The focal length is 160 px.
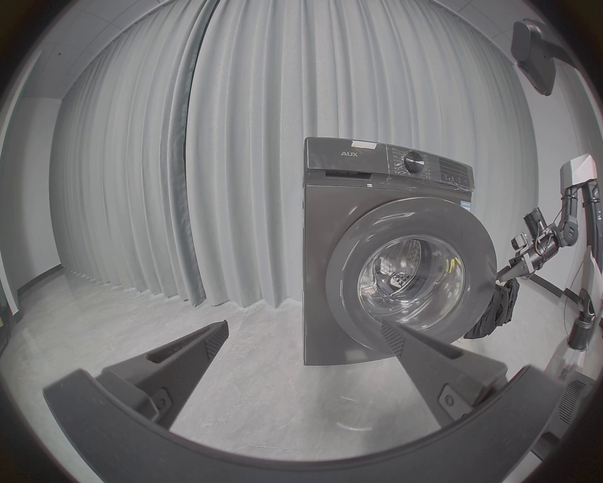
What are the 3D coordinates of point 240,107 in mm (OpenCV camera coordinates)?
(-323, -719, 695)

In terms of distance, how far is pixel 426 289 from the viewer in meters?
0.496

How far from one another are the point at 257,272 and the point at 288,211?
42.8 centimetres

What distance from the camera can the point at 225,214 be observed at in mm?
834

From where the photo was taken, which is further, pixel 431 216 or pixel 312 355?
pixel 312 355

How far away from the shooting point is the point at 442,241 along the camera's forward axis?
0.414m

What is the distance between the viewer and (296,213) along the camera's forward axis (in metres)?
0.887

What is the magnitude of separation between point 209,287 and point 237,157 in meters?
0.790

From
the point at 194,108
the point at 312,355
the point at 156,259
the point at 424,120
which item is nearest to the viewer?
the point at 312,355

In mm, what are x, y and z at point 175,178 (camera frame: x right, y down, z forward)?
(-706, -354, 747)

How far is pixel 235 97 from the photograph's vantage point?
2.164 feet

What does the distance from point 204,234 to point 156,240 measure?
1.386 ft

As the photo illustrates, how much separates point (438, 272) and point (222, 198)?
40.71 inches

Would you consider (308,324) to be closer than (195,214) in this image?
Yes

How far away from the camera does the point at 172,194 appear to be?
750 mm

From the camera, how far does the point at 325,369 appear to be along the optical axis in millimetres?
593

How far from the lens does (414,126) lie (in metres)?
0.679

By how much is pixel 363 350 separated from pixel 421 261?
1.360 feet

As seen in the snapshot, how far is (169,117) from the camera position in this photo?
0.633 metres

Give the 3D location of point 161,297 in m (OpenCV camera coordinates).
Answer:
(-1.102, 0.440, 1.014)

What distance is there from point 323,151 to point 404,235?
1.034 feet

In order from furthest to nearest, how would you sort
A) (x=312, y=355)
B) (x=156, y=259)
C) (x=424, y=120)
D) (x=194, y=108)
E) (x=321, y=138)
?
(x=156, y=259), (x=424, y=120), (x=194, y=108), (x=312, y=355), (x=321, y=138)
